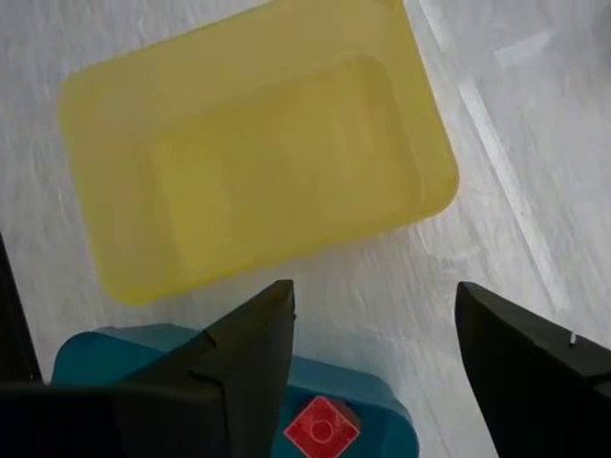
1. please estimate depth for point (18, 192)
31.6 cm or so.
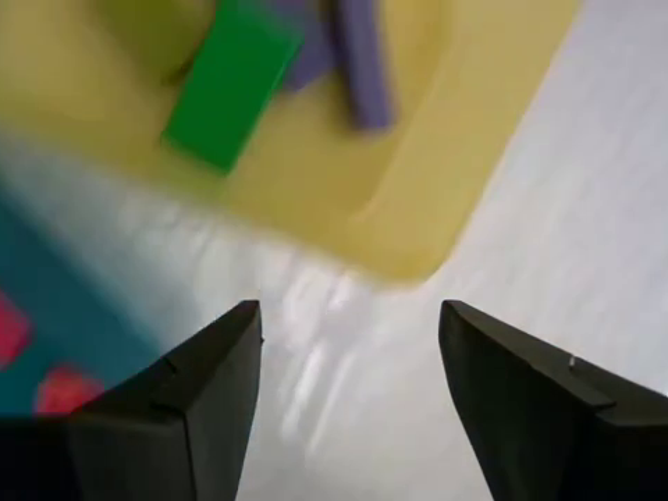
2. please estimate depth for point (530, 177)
22.9 cm or so.
